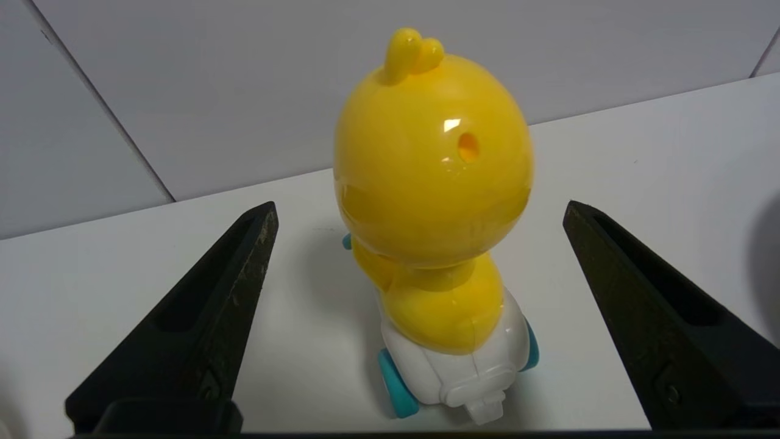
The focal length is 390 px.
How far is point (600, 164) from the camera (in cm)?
24.0
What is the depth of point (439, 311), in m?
0.12
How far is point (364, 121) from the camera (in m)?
0.09
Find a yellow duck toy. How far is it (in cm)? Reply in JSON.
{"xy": [434, 157], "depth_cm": 8.2}
